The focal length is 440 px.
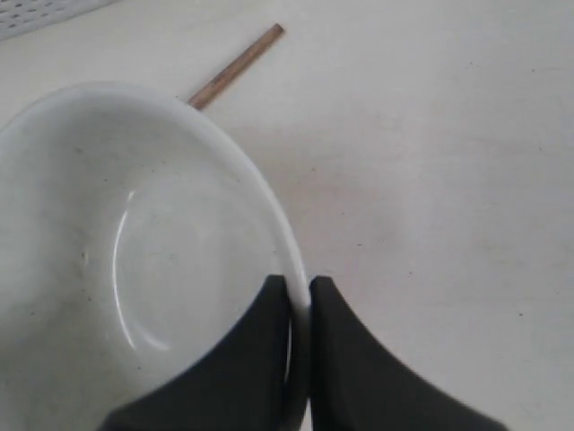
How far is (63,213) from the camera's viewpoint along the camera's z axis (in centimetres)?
15.3

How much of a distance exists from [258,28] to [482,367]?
0.18 m

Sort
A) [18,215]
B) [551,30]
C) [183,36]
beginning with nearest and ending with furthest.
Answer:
1. [18,215]
2. [551,30]
3. [183,36]

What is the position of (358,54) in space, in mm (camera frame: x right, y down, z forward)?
(32, -63, 194)

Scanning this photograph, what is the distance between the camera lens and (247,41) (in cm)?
20.5

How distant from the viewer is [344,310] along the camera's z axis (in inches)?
3.79

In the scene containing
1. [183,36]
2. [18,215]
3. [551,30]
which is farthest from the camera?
[183,36]

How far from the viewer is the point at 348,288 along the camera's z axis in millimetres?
200

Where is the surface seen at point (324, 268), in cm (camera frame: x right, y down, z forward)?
(1.8, 3.2, 20.3)

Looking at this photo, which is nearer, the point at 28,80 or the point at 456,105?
the point at 456,105

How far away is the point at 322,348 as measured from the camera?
8.1 cm

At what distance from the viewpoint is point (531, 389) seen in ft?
0.60

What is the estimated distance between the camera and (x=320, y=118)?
19.9 centimetres

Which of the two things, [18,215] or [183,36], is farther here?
[183,36]

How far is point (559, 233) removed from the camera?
0.585 feet

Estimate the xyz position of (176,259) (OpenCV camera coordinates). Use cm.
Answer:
(-4.0, 2.2, 16.0)

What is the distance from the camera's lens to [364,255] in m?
0.20

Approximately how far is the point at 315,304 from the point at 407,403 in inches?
1.50

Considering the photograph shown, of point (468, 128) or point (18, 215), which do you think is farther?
point (468, 128)

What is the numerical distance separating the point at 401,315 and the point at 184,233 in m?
0.10

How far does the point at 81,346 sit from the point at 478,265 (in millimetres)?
156

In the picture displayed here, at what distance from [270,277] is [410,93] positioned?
115 mm

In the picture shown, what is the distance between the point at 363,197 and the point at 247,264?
0.220 feet
